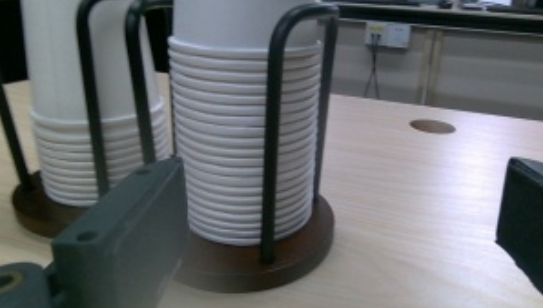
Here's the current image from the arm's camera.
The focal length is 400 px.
Prompt: I want the one farther from the camera, the desk located at [496, 22] or pixel [234, 210].
Response: Ranking the desk located at [496, 22] and pixel [234, 210] by depth, the farther comes out as the desk located at [496, 22].

Prompt: Quick one: depth of pixel [192, 35]?
Response: Along the camera's viewing axis, pixel [192, 35] is 17.5 cm out.

Prompt: How far is it from pixel [234, 210] over to the desk located at [496, 22]?
Response: The estimated distance from the desk located at [496, 22] to pixel [234, 210] is 115.6 cm.

Prompt: Estimate the distance that separates pixel [296, 77] and pixel [102, 263].
Response: Measured in 3D, the distance from pixel [296, 77] to pixel [102, 263] is 13.2 cm.

Prompt: Which is closest to the camera between pixel [102, 263] and pixel [339, 174]?
Response: Of pixel [102, 263] and pixel [339, 174], the lower depth value goes to pixel [102, 263].

Prompt: camera to pixel [429, 48] distance pls
Response: Looking through the camera, pixel [429, 48] is about 152.3 cm away.

Prompt: What is the distance between the camera and pixel [296, 77]?
Response: Pixel [296, 77] is at a depth of 18.1 cm.

Prompt: Give me the range from the camera to pixel [26, 117].
Response: The range from the camera to pixel [26, 117] is 44.4 cm.

